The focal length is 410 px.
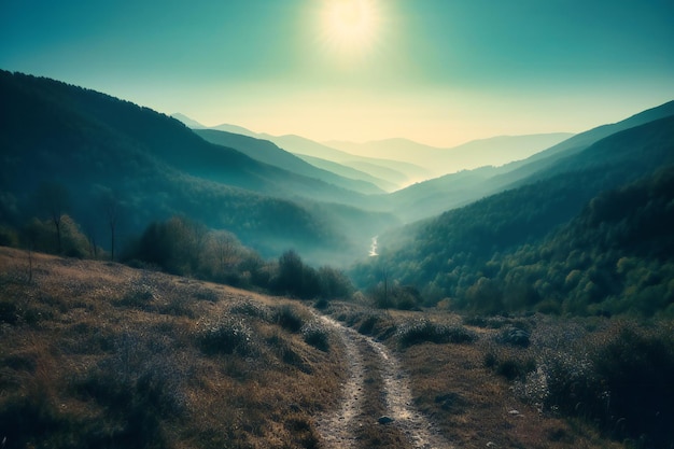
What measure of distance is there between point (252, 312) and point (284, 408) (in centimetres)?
1298

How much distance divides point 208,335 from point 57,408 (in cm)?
826

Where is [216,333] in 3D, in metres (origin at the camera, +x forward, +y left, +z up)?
(18.17, 5.35, -4.84)

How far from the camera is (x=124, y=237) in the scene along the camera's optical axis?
73.4m

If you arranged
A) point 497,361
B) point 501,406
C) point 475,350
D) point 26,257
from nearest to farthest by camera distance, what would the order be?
point 501,406 → point 497,361 → point 475,350 → point 26,257

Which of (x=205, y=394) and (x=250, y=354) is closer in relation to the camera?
(x=205, y=394)

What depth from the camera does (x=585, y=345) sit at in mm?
18406

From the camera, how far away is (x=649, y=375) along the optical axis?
16.1 meters

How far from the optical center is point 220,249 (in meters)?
73.9

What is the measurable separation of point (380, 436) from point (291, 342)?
9.50 metres

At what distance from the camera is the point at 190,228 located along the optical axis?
69.2 metres

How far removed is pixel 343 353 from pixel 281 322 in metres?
4.70

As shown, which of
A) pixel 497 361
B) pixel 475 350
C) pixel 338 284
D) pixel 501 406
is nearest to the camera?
pixel 501 406

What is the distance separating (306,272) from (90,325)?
54.4 m

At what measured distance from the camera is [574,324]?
3494cm

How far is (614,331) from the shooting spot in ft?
58.0

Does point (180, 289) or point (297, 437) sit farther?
point (180, 289)

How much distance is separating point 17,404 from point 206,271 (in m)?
54.4

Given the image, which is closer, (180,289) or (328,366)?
(328,366)

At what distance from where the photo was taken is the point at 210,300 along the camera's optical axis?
29484 mm

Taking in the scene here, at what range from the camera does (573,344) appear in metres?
20.5

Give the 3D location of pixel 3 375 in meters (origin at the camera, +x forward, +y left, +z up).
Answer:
(10.72, 8.76, -3.96)

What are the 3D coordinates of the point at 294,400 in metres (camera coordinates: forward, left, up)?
(15.25, 1.59, -6.56)
